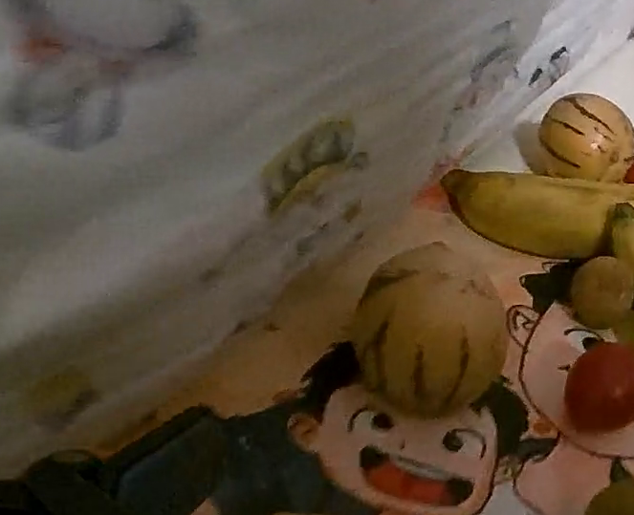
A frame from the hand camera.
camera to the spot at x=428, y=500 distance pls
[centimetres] Its depth is about 19.8 cm.
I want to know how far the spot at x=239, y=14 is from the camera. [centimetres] 12.6 cm.
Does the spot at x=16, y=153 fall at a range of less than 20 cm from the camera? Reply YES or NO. YES
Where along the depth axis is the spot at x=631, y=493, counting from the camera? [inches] I'd estimate 7.1 in.
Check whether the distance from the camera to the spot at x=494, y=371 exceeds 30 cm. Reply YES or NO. NO
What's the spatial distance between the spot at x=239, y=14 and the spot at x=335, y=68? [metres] Just about 0.038 m.
